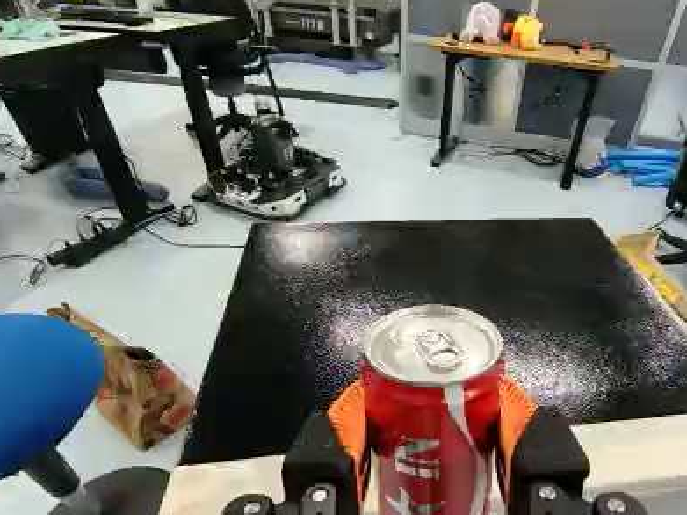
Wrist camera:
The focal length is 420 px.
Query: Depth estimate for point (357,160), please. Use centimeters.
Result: 295.8 centimeters
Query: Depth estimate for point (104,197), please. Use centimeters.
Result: 260.4 centimeters
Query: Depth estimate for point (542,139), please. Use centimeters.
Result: 290.6 centimeters
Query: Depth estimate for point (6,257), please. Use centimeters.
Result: 212.2 centimeters
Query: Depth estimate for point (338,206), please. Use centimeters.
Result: 241.8 centimeters
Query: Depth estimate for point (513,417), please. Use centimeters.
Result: 14.2 centimeters
